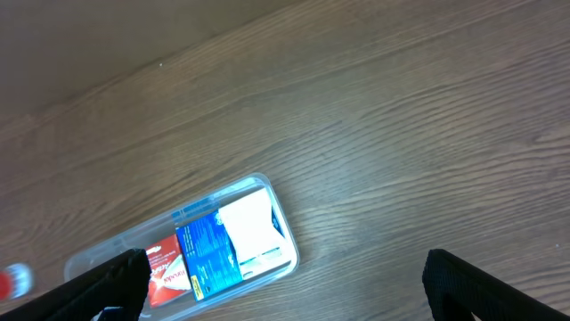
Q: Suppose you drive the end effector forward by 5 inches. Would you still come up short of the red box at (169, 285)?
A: yes
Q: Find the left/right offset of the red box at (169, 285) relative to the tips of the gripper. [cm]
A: left: 17.2 centimetres
